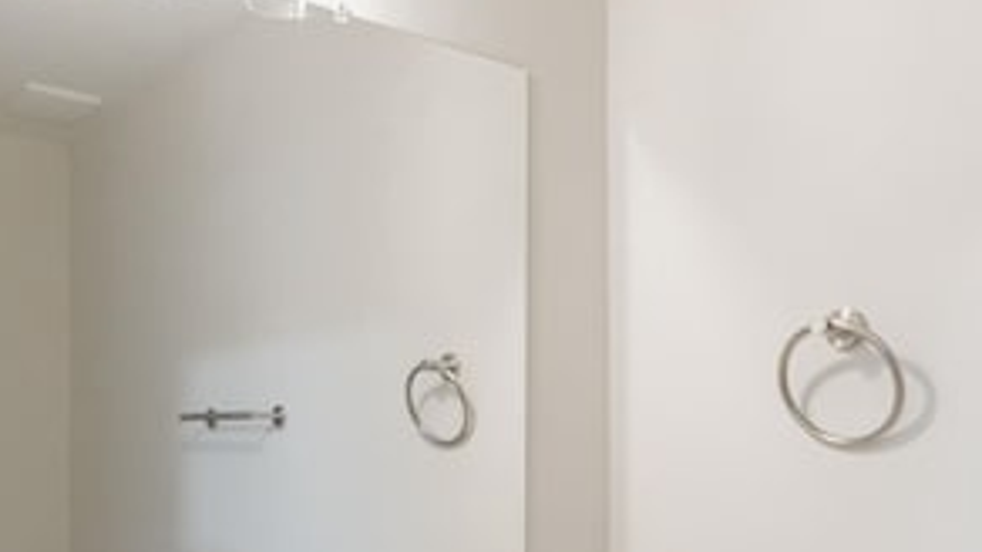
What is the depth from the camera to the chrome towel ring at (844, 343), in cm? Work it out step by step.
Edges: (844, 307), (843, 451)
Actual span parallel to the image plane ≈ 17.6 cm
Span in the image = √((844 - 843)² + (451 - 307)²) = 144 px
Focal length ≈ 1010 px
Depth = focal length · actual span / span in the image = 1010 · 17.6 / 144 = 123.4 cm
